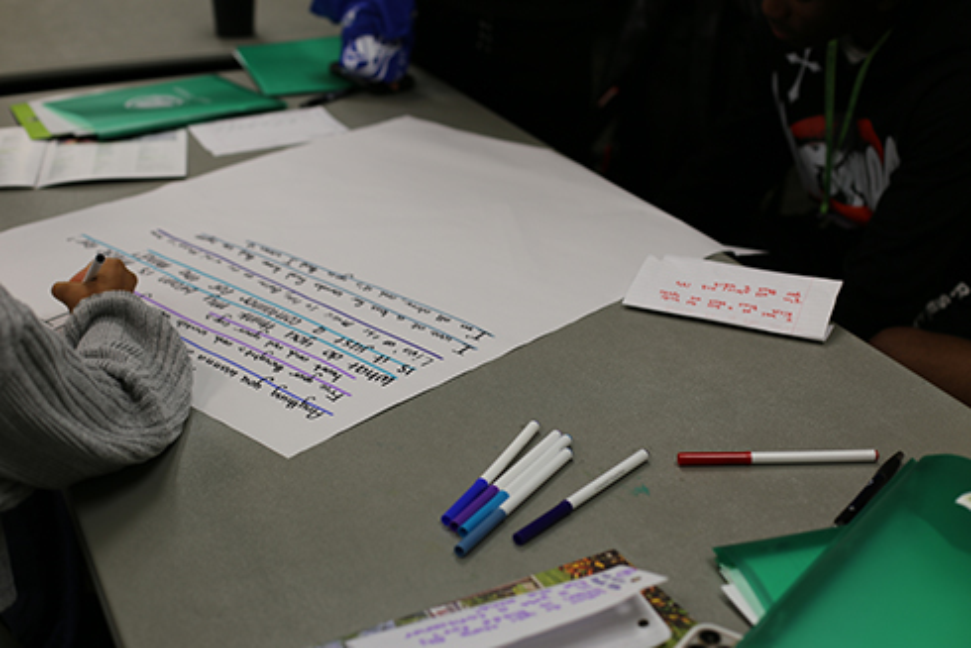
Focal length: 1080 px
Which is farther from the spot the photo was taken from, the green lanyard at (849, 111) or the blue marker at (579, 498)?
green lanyard
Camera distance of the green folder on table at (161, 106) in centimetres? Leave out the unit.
123.5
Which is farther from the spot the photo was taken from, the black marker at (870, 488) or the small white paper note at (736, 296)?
small white paper note
